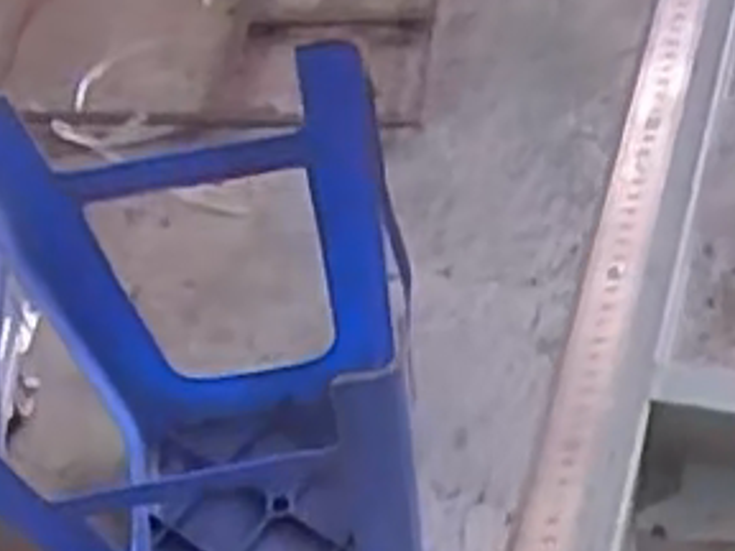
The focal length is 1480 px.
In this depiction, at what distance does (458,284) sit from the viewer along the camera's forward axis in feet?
5.143

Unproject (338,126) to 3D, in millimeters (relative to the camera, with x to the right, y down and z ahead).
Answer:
(-22, -118, 1201)

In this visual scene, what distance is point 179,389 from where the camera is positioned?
1440mm

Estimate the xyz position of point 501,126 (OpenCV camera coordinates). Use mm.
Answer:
(149, -163, 1638)

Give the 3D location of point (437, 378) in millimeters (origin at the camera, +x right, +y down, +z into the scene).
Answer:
(73, 107, 1520)

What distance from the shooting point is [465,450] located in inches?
56.43

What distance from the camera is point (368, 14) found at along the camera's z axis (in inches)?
69.34

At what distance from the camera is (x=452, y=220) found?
160.8 cm

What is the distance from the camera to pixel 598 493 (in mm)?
658

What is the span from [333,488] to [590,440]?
0.716 meters

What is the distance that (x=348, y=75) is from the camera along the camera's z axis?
1155 mm

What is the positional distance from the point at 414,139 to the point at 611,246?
0.910m

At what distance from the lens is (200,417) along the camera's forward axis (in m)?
1.462

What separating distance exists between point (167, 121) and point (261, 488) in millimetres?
506

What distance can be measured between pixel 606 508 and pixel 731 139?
1.027 m

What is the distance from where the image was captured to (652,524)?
0.705 m
